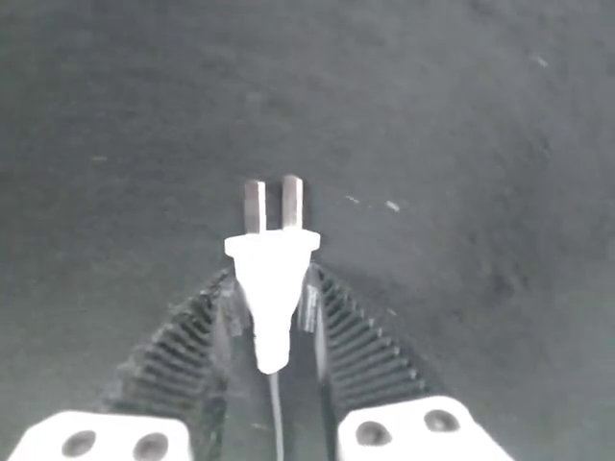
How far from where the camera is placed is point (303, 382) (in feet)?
0.452

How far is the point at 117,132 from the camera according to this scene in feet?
0.368

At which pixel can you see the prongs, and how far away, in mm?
(255, 206), 120 mm

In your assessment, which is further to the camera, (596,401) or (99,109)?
(596,401)

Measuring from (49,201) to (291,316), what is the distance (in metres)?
0.073

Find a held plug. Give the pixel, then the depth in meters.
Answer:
(271, 254), 0.116 meters

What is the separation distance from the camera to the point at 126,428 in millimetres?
72

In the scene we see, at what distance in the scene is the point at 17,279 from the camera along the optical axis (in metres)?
0.122

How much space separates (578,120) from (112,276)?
0.448ft

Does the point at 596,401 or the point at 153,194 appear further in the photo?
the point at 596,401

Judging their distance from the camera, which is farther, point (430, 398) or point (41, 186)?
point (41, 186)

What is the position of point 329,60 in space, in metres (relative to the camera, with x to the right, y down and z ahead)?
(0.007, -0.042, 0.111)

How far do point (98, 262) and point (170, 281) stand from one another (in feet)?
0.066

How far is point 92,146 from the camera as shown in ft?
0.370

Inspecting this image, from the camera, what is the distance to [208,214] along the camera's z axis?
0.121m

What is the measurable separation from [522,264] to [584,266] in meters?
0.020

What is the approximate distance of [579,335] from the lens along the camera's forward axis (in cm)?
14.0

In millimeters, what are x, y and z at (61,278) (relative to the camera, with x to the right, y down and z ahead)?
(-67, 15, 123)

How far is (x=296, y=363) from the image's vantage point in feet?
0.446
